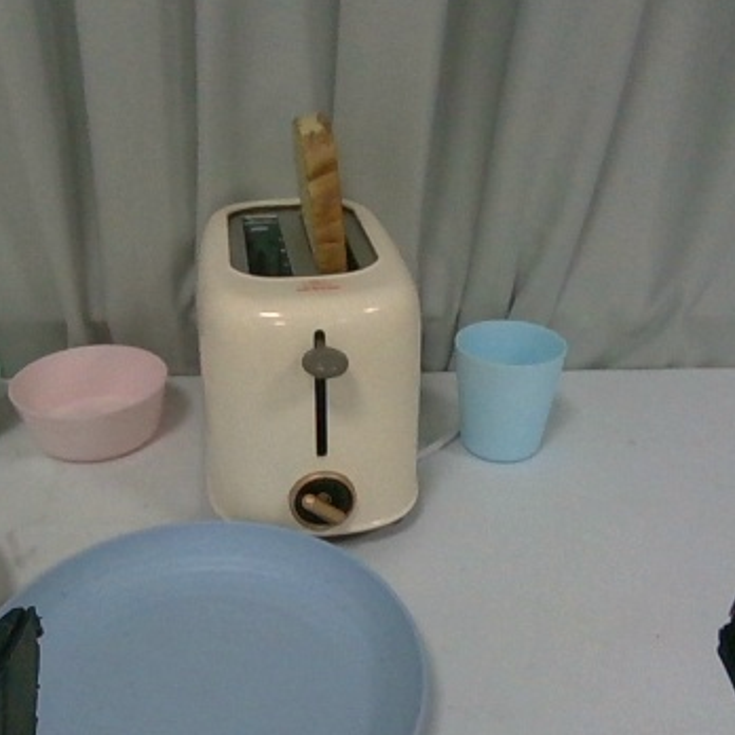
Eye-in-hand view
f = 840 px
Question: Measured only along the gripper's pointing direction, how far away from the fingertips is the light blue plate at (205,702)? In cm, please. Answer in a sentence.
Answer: The axial distance from the jaws to the light blue plate at (205,702) is 21.5 cm.

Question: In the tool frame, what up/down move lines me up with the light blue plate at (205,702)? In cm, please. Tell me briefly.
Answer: It's 25.7 cm down.

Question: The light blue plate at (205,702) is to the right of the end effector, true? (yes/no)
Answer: no

